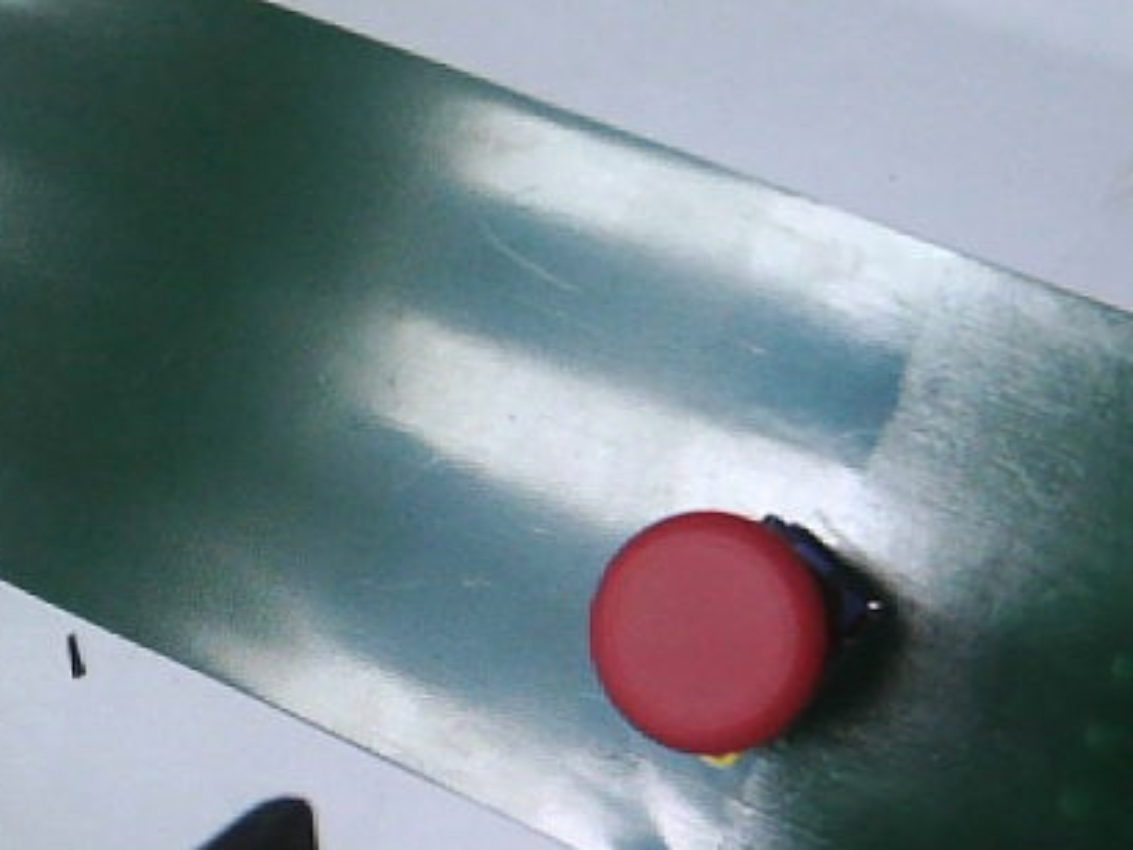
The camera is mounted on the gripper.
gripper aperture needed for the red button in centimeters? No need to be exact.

Side to side, the width of the red button is about 3 cm.

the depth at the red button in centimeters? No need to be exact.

The depth at the red button is 18 cm.

